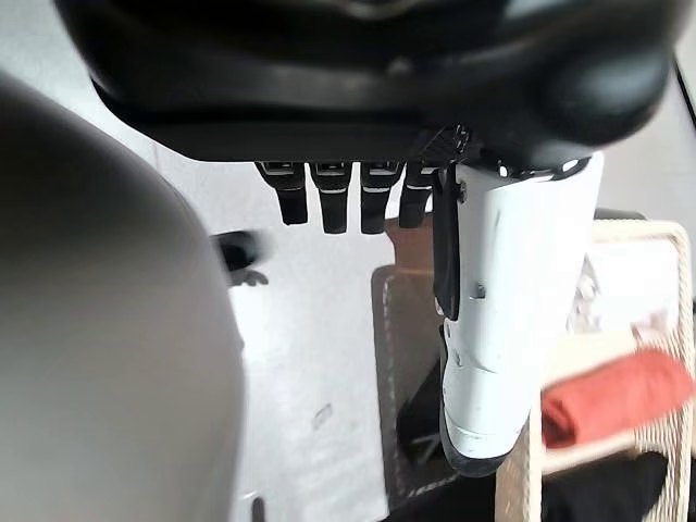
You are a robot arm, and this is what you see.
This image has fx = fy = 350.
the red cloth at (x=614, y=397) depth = 0.451 m
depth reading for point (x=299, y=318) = 0.662 m
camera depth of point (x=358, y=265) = 0.698 m
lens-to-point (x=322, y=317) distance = 0.675 m
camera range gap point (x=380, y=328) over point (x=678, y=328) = 0.187 m
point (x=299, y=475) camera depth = 0.663 m
